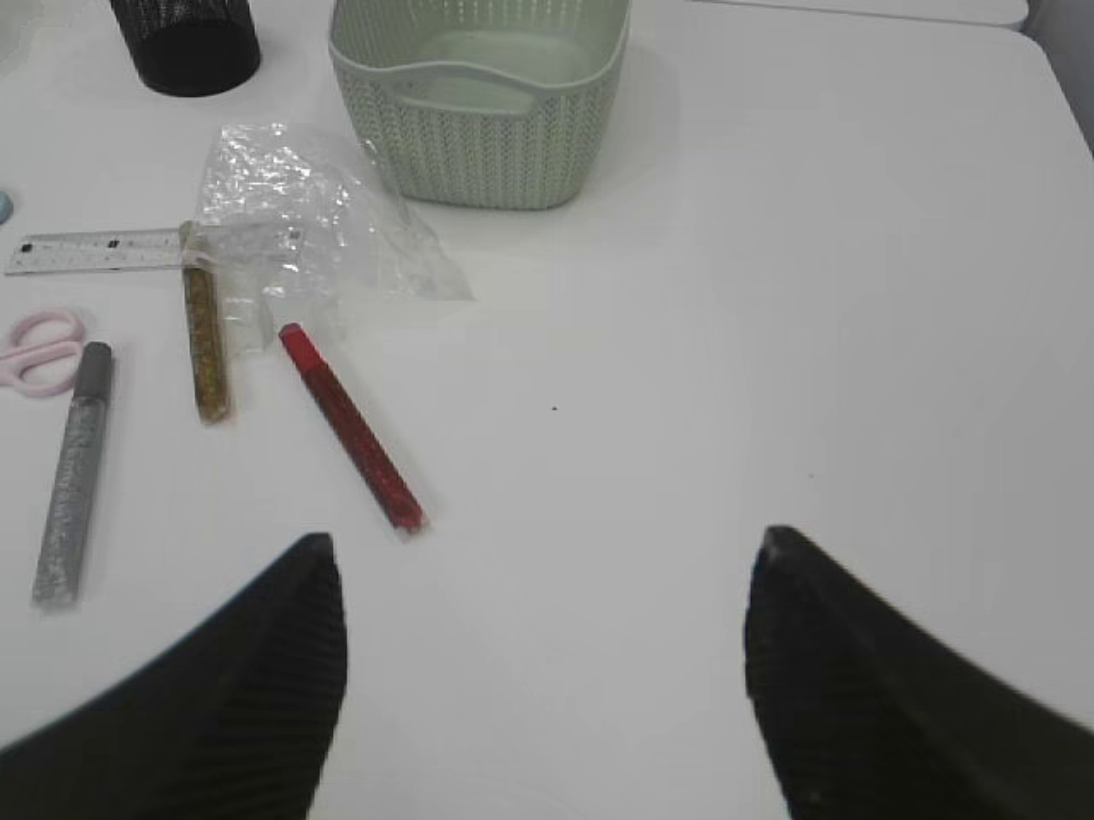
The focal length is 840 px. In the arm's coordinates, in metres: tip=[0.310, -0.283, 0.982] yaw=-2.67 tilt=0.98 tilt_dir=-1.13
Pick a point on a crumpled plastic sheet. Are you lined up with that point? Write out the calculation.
Crumpled plastic sheet: at (308, 205)
Going straight down, the gripper lands at: (504, 763)
Offset right in the picture: about -0.115 m
Offset up in the picture: about 0.297 m
Picture right, in the arm's axes = (cos(yaw), sin(yaw)) = (cos(-2.67), sin(-2.67)) = (-0.891, -0.454)
Picture up, in the arm's axes = (-sin(yaw), cos(yaw)) = (0.454, -0.891)
Move = offset right * picture right + offset up * picture up = -0.115 * (-0.891, -0.454) + 0.297 * (0.454, -0.891) = (0.237, -0.212) m
Target = tip + move = (0.310, -0.283) + (0.237, -0.212) = (0.547, -0.495) m
Length of the move = sqrt(0.237^2 + (-0.212)^2) = 0.318 m
Lined up (within 0.02 m)? 0.318 >= 0.02, so no
